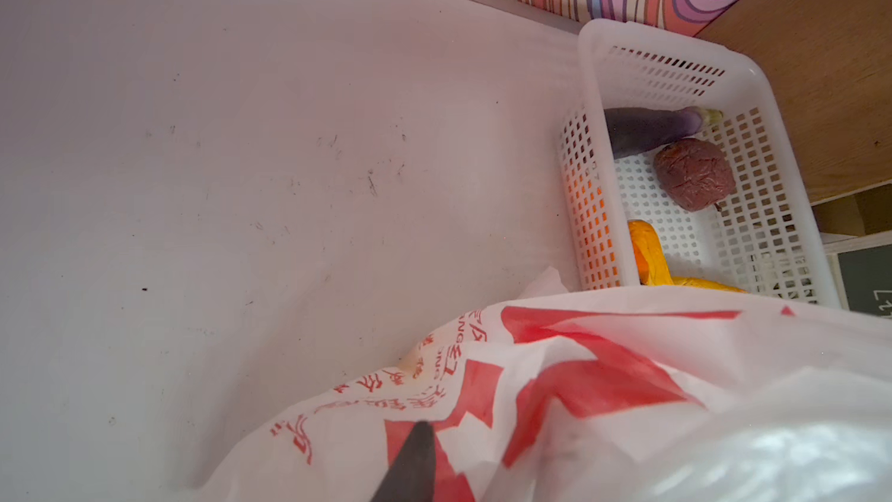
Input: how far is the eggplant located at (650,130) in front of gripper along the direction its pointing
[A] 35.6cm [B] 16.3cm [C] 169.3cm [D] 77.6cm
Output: [A] 35.6cm
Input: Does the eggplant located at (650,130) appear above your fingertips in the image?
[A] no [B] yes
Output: [B] yes
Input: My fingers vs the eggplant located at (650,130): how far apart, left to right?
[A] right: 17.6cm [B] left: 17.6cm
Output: [A] right: 17.6cm
